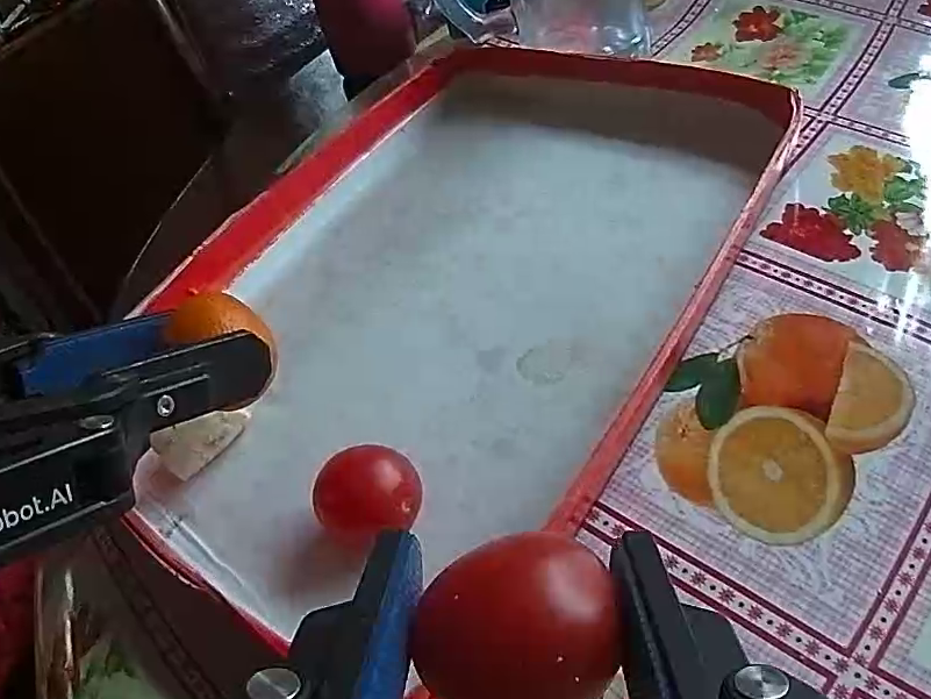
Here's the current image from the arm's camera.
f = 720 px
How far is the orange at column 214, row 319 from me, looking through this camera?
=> 19.5 cm.
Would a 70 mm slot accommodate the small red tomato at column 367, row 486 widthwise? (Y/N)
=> Y.
